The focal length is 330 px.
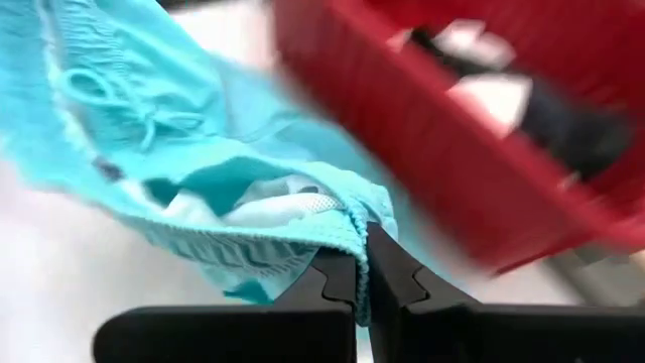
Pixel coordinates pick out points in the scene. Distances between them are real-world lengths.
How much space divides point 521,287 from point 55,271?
59.8 cm

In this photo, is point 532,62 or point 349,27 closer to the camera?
point 349,27

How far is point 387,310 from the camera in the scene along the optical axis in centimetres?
7.0

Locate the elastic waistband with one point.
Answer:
[349,214]

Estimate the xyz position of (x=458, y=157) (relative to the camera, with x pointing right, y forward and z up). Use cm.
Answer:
(14.9, 36.2, 2.8)

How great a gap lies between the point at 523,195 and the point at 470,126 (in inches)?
3.28

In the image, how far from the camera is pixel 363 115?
0.461 m

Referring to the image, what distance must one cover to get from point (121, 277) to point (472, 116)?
0.424 m

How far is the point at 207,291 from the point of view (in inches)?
15.11

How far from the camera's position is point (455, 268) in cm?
45.8

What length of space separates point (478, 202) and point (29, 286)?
0.519 m

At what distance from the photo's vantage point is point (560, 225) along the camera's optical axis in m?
0.298

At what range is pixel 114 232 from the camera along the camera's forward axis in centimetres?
41.1

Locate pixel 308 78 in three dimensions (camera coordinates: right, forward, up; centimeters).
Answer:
(-2.4, 52.7, 16.9)

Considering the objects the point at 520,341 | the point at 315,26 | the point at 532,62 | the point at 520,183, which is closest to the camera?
the point at 520,341

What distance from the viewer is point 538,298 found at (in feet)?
1.488

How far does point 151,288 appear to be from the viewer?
0.382 m

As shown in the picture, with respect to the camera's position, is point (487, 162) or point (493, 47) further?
point (493, 47)
